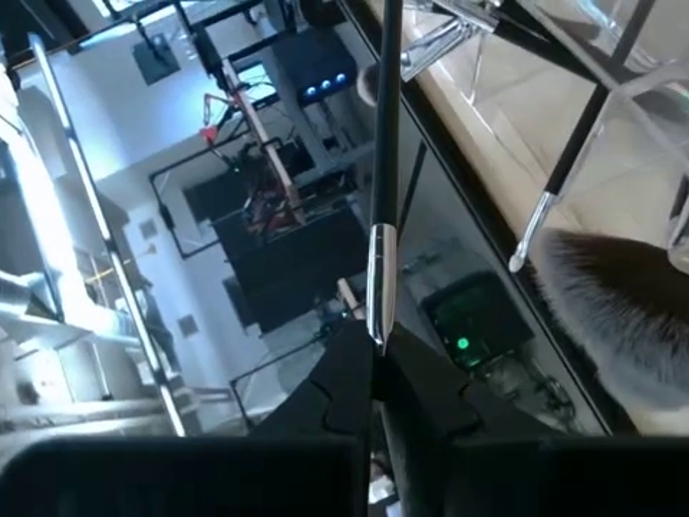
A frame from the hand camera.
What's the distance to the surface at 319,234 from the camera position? 3.89 m
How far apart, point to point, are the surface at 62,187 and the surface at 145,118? 0.95 m
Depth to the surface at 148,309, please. 3.94 m
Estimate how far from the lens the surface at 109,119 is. 4.11 m
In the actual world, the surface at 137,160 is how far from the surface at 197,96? 0.77 m
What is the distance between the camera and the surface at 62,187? 4.04 m
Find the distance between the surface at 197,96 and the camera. 4.08 m
